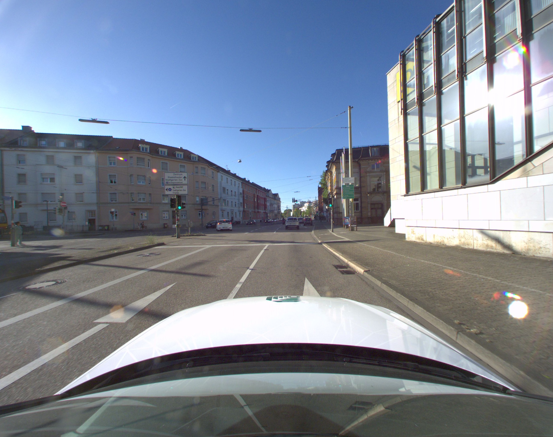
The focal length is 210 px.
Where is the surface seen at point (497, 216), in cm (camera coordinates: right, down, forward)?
(731, -3, 697)

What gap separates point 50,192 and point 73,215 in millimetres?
5659

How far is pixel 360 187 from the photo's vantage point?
107 ft

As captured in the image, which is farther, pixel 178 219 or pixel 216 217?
pixel 216 217

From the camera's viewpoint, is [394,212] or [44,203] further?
[44,203]

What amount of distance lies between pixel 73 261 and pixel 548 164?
1492 cm

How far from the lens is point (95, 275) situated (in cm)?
561

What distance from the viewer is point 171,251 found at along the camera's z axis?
31.5 feet

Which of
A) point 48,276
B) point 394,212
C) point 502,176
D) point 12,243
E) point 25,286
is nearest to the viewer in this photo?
point 25,286

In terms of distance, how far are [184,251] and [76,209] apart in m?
43.0

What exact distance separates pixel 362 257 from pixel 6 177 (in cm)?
5777

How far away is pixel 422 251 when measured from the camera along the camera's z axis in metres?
7.59

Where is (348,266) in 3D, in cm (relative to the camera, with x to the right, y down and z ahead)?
(212, 153, 647)

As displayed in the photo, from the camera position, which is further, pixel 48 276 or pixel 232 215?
pixel 232 215

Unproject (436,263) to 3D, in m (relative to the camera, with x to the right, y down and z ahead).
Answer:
(4.36, 1.28, 5.77)

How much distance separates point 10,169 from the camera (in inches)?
1398

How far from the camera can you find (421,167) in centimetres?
972

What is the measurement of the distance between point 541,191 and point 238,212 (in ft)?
223

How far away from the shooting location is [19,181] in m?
35.9

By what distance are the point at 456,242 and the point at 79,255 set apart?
15.3 meters

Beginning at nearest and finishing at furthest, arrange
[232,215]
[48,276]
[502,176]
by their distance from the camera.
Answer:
[48,276] < [502,176] < [232,215]

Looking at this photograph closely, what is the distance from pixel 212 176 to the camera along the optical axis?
53.8 metres

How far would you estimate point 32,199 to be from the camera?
36132mm
